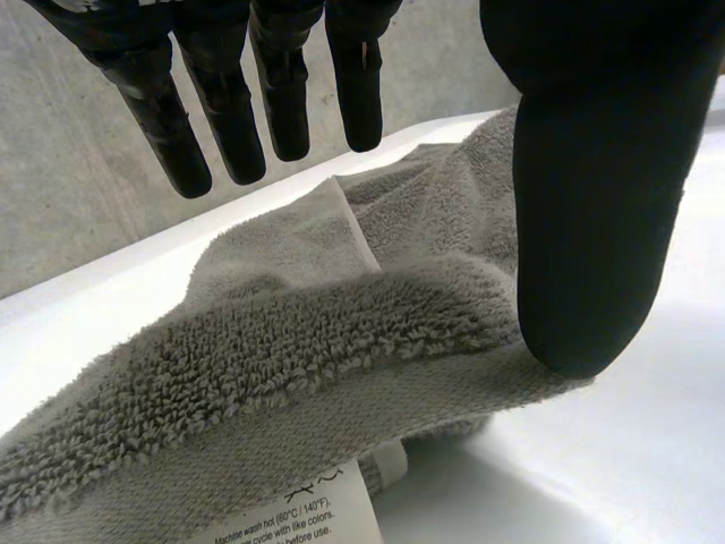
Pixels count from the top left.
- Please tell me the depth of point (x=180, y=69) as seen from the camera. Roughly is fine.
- About 0.66 m from the camera.
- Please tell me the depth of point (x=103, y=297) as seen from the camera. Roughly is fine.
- About 0.48 m from the camera.
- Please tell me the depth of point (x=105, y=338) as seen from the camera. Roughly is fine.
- About 0.38 m from the camera.
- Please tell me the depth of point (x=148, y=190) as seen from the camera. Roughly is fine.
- About 0.66 m from the camera.
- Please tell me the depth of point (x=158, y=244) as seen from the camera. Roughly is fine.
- About 0.62 m from the camera.
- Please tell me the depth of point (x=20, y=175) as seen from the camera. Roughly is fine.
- About 0.56 m from the camera.
